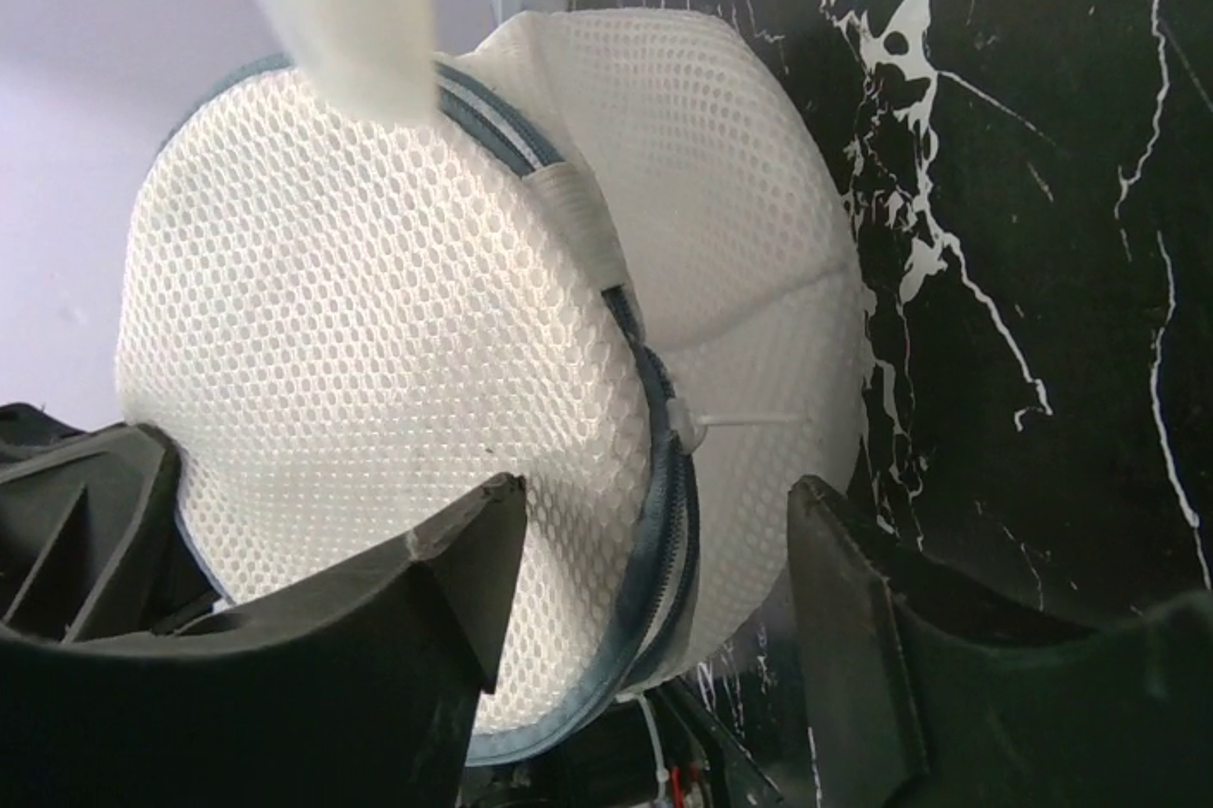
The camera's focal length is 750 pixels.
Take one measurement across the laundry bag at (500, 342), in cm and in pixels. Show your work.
Physical span ≈ 11.9 cm
Edges: (394, 127), (665, 677)
Span in pixels = sqrt((665 - 394)^2 + (677 - 127)^2) = 613 px
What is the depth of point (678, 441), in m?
0.136
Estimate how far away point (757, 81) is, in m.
0.165
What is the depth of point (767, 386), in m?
0.155
